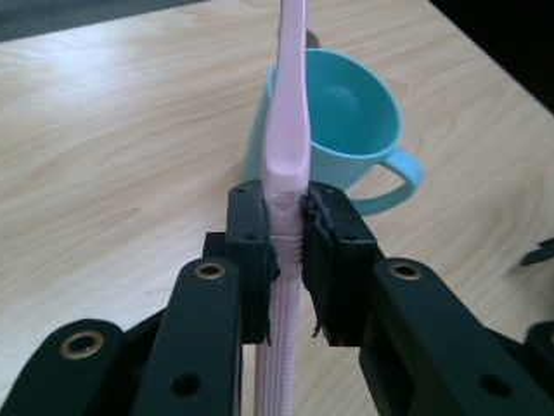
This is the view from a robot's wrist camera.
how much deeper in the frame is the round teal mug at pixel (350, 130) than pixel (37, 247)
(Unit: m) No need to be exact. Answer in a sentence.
The round teal mug at pixel (350, 130) is farther from the camera than pixel (37, 247) by 0.05 m.
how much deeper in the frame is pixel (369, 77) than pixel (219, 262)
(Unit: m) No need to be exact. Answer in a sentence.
Pixel (369, 77) is farther from the camera than pixel (219, 262) by 0.18 m.
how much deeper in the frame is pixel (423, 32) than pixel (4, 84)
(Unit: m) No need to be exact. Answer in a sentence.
Pixel (423, 32) is farther from the camera than pixel (4, 84) by 0.23 m.
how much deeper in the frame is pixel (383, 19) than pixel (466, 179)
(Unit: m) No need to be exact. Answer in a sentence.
Pixel (383, 19) is farther from the camera than pixel (466, 179) by 0.10 m.
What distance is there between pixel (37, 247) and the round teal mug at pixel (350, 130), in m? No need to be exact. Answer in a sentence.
The 3D distance between pixel (37, 247) and the round teal mug at pixel (350, 130) comes to 0.23 m.
